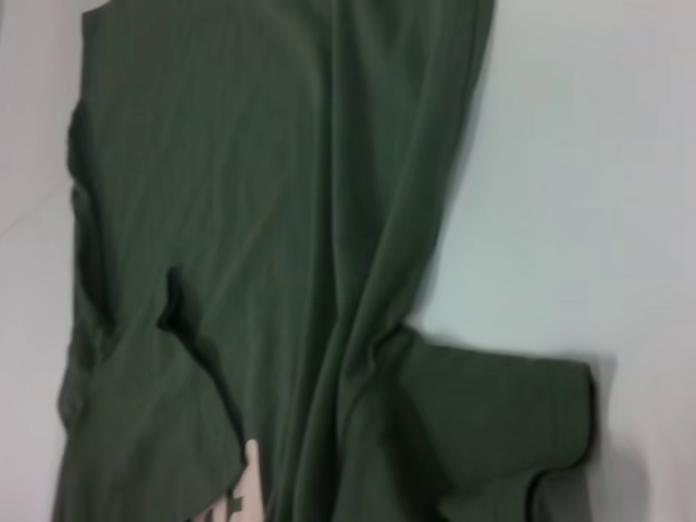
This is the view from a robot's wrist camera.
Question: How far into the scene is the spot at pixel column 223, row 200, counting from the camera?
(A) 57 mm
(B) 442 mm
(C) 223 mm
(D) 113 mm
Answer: B

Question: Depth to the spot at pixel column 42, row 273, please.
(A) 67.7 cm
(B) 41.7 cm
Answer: A

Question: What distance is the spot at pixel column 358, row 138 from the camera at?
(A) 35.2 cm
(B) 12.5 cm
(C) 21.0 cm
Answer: A

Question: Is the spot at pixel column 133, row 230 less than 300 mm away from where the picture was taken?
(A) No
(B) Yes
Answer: A

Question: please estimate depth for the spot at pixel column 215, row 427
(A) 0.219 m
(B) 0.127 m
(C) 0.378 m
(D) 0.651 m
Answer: C

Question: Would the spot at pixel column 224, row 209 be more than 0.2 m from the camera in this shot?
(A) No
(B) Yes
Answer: B

